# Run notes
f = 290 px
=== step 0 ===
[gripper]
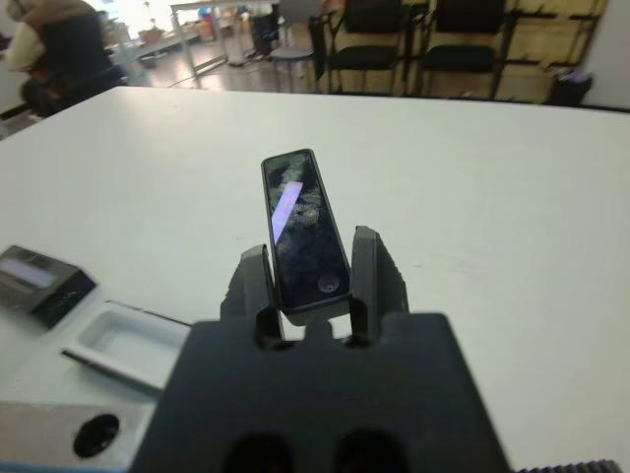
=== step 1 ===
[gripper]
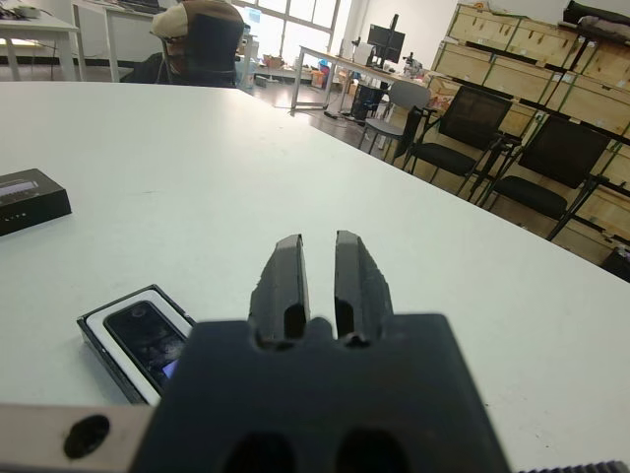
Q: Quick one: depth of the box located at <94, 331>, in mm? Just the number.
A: 167
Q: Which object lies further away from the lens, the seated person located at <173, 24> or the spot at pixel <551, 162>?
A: spot at pixel <551, 162>
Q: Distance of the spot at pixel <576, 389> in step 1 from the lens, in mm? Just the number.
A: 257
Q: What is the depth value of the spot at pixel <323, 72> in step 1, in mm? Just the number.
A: 4740
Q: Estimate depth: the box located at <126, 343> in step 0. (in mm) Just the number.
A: 222
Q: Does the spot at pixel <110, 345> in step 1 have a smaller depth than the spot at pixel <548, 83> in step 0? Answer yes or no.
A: yes
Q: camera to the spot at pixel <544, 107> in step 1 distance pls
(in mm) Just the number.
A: 2289
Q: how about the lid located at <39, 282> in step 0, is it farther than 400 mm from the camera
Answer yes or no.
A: no
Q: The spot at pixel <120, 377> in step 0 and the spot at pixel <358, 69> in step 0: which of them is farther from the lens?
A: spot at pixel <358, 69> in step 0
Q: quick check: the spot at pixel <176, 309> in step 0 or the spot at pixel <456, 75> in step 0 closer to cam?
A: spot at pixel <176, 309> in step 0
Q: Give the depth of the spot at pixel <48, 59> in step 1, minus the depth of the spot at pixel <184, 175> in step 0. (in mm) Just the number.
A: 2425
